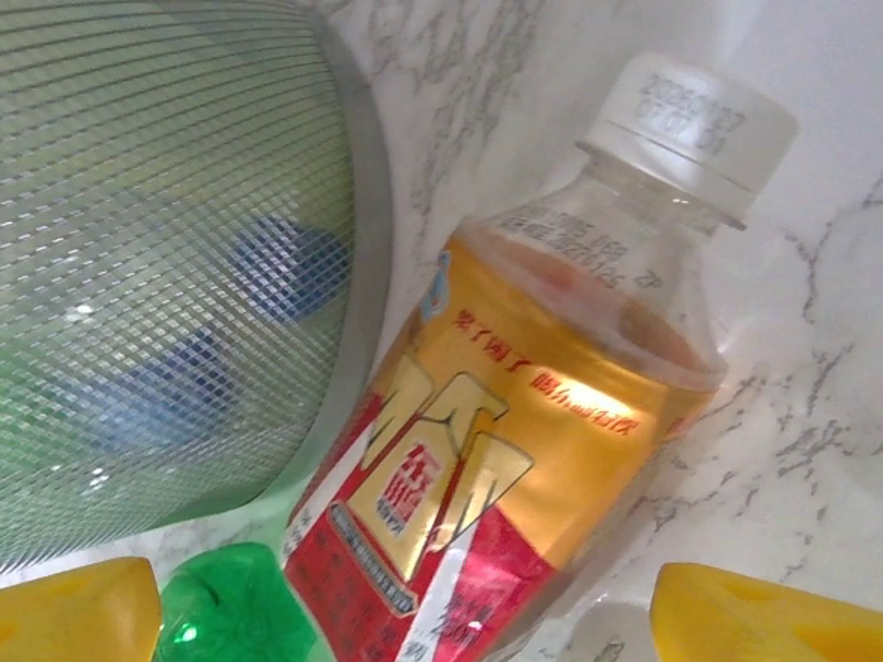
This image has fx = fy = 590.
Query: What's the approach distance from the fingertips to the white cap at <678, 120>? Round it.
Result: 0.03 metres
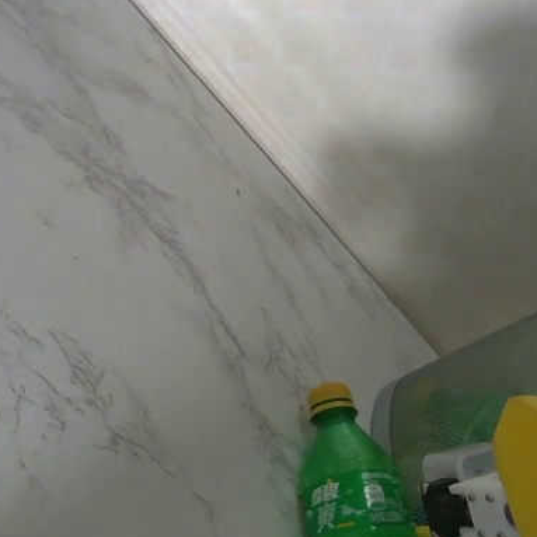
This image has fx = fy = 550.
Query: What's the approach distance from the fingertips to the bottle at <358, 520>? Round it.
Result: 0.13 metres
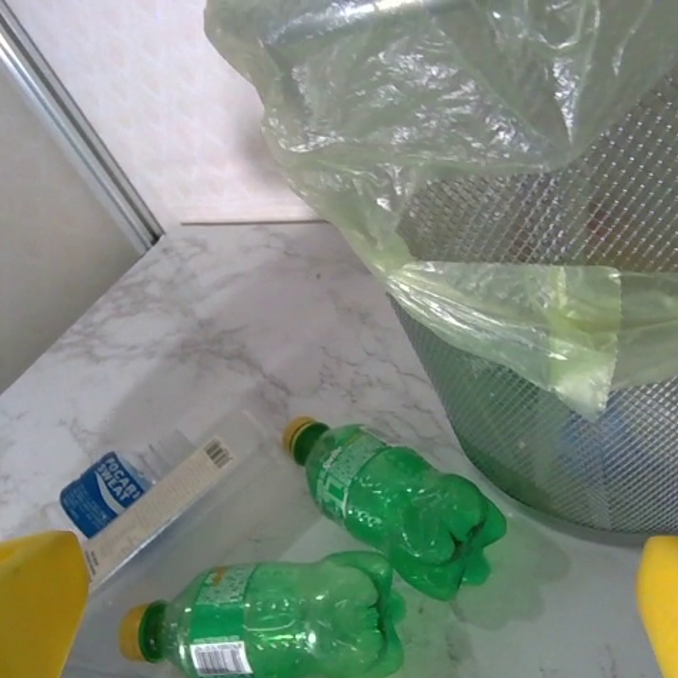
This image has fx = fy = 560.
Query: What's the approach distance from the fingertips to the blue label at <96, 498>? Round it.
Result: 0.23 metres
